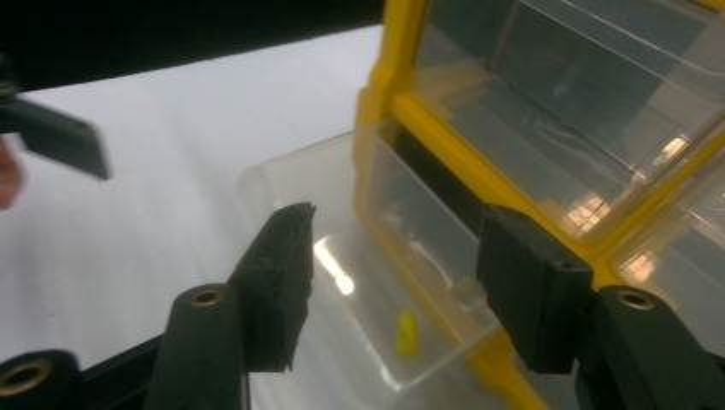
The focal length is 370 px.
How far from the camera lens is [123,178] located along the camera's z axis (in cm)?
29.9

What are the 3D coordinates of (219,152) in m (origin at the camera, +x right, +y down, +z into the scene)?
(-0.126, -0.046, 0.329)

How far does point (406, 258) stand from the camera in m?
0.236

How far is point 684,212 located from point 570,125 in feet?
0.150

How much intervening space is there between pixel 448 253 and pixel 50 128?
0.185m

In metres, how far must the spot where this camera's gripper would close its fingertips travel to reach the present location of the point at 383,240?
0.138

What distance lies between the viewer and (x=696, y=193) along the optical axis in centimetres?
11.0

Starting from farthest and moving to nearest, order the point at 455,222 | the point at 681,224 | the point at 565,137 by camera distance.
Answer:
the point at 455,222 → the point at 565,137 → the point at 681,224

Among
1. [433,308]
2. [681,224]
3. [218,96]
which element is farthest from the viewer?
[218,96]

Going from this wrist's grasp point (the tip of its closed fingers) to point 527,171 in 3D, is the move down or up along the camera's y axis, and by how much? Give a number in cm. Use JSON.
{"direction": "up", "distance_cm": 2.1}

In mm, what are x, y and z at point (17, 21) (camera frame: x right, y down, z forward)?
(-310, -165, 334)

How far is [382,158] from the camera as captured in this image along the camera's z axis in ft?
0.674

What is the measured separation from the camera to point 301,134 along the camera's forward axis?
355 mm

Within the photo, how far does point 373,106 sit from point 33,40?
1.191 ft

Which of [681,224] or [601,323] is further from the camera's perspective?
[681,224]

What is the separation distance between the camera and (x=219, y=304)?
6.4 centimetres

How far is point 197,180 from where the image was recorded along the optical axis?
0.305m

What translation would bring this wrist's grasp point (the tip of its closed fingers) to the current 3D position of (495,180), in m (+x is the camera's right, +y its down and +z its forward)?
(0.051, -0.018, 0.054)

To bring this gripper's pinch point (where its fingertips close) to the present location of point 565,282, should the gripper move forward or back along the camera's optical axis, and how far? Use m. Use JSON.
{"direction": "back", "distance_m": 0.042}

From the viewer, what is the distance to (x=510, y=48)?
15.0cm

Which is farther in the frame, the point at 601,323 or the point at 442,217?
the point at 442,217

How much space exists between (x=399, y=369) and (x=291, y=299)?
6.80 inches

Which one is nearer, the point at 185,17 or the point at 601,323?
the point at 601,323

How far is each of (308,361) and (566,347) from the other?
0.178 m

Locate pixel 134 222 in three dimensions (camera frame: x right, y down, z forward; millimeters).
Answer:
(-168, 13, 273)

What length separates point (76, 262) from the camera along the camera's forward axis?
0.816 feet

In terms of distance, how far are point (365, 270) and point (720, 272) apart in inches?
7.31
